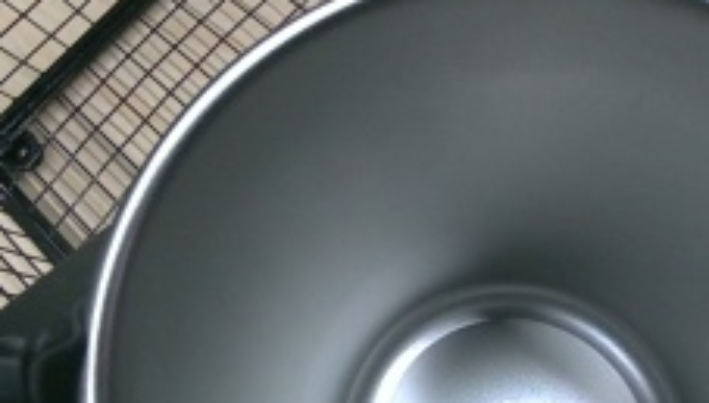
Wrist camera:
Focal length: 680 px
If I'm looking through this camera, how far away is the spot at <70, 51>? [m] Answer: approx. 0.263 metres
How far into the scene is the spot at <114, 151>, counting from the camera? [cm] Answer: approx. 25.0 centimetres
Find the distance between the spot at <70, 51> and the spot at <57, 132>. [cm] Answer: approx. 3.1 centimetres
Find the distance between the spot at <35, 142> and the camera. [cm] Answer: approx. 25.8 centimetres
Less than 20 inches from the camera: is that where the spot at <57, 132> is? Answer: yes
